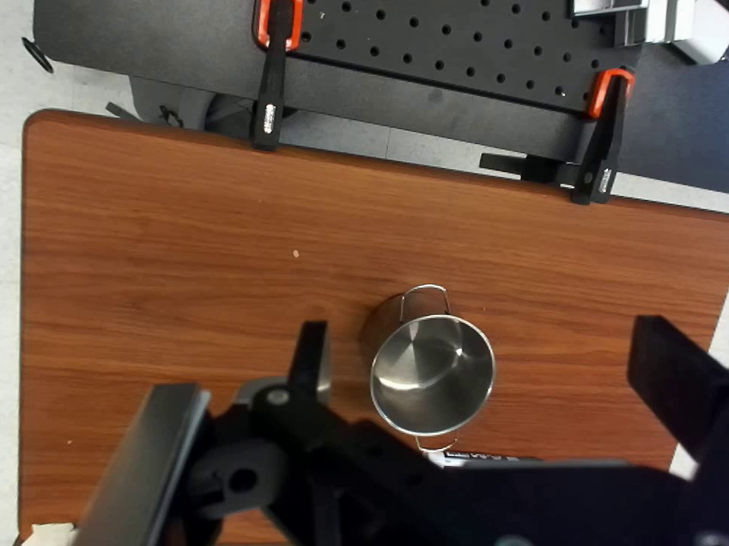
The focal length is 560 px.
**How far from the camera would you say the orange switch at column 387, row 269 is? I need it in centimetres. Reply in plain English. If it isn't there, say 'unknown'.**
unknown

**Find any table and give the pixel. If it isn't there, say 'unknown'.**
column 165, row 227

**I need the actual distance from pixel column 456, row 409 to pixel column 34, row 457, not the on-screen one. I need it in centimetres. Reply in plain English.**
Straight line: 34.2cm.

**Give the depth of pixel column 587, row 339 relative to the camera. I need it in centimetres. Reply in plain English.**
Around 50.5cm.

